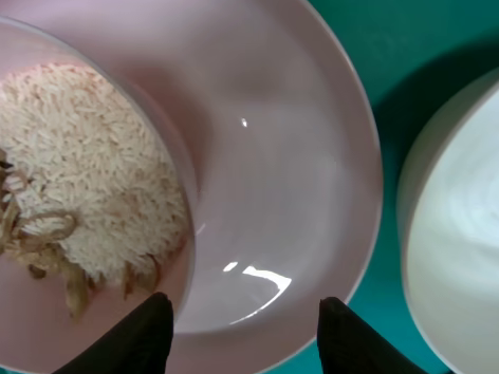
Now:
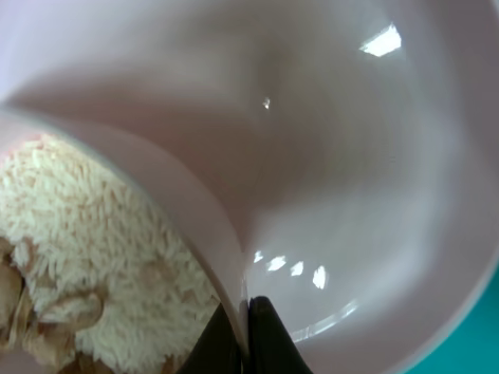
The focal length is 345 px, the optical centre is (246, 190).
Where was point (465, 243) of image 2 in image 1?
[352, 233]
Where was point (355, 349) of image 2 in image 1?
[289, 326]
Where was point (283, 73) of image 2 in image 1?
[208, 115]
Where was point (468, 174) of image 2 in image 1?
[347, 181]
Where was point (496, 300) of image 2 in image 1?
[396, 277]
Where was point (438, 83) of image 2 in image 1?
[317, 117]
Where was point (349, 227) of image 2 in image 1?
[273, 229]
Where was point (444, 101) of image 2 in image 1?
[324, 129]
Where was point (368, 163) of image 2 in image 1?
[279, 178]
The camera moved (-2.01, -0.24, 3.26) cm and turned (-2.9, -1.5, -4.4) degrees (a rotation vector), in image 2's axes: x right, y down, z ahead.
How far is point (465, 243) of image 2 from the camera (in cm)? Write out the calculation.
In image 1: (352, 233)
Lens distortion: small
Without the rotation = (352, 233) rotated by (2.9, 1.5, 4.4) degrees = (358, 224)
Shift in x = 358 - 465 = -107 px
Pixels from centre = 358 - 246 = 112 px
Depth = (focal length · move right - pixels from centre · move ahead) / shift = (345 · (-2.01) - 112 · 3.26) / (-107) = (-693.45 - 365.12) / (-107) = -1058.57 / (-107) = 9.9 cm
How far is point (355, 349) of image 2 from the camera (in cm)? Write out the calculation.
In image 1: (289, 326)
Lens distortion: small
Without the rotation = (289, 326) rotated by (2.9, 1.5, 4.4) degrees = (288, 310)
Shift in x = 288 - 355 = -67 px
Pixels from centre = 288 - 246 = 42 px
Depth = (focal length · move right - pixels from centre · move ahead) / shift = (345 · (-2.01) - 42 · 3.26) / (-67) = (-693.45 - 136.92) / (-67) = -830.37 / (-67) = 12.4 cm
